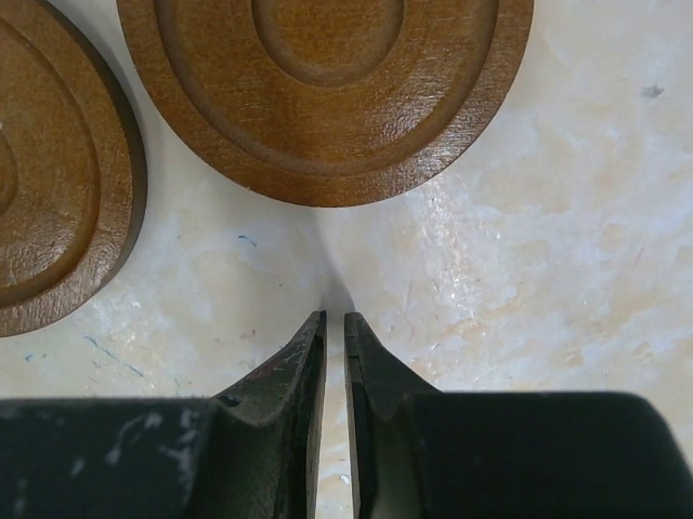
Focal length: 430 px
How far forward must the end effector still travel before its fingertips come level with the end coaster located at <326, 88>? 1.3 inches
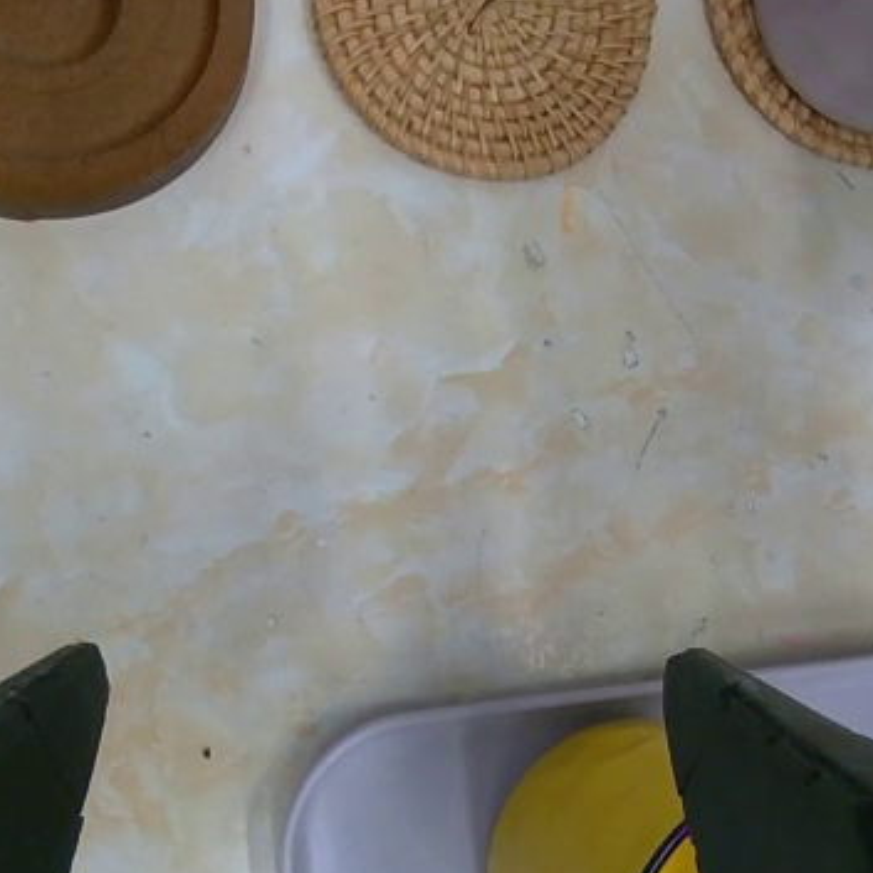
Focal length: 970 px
How far forward must the end effector still travel before its fingertips come level with the brown wooden coaster located at <21, 55>? 6.4 inches
